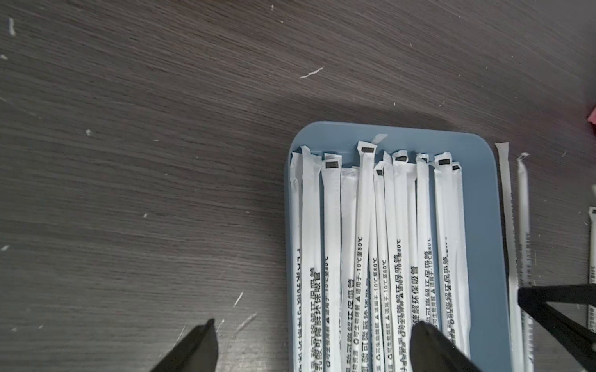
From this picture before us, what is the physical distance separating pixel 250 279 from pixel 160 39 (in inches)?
6.67

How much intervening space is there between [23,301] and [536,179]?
0.471 metres

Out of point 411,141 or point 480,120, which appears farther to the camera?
point 480,120

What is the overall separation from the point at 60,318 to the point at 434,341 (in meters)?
0.196

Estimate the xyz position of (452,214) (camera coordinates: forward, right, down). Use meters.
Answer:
(0.241, 0.146, 0.026)

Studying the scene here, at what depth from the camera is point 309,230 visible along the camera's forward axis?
0.196m

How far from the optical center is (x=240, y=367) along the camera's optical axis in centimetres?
18.0

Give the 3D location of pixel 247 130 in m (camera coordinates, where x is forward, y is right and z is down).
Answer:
(0.200, -0.038, -0.039)

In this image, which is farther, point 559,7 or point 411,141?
point 559,7

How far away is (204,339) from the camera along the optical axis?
88mm

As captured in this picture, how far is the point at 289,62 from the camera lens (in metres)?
0.217

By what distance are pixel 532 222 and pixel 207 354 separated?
36.6 cm

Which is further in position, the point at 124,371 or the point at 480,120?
the point at 480,120

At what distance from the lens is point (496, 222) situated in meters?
0.220

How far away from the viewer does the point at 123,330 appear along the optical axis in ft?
0.532

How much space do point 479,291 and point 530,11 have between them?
0.348 metres

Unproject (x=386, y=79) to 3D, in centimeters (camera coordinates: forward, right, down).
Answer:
(24.8, 8.4, -9.4)

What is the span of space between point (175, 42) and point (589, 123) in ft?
1.714

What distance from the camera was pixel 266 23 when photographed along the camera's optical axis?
0.704ft

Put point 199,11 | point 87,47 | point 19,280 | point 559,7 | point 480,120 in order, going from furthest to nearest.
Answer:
point 559,7 > point 480,120 > point 199,11 > point 87,47 > point 19,280

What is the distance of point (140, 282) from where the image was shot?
6.61 inches

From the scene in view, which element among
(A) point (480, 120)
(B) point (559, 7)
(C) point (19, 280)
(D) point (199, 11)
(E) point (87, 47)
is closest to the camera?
(C) point (19, 280)

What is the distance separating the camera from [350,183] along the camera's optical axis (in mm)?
212
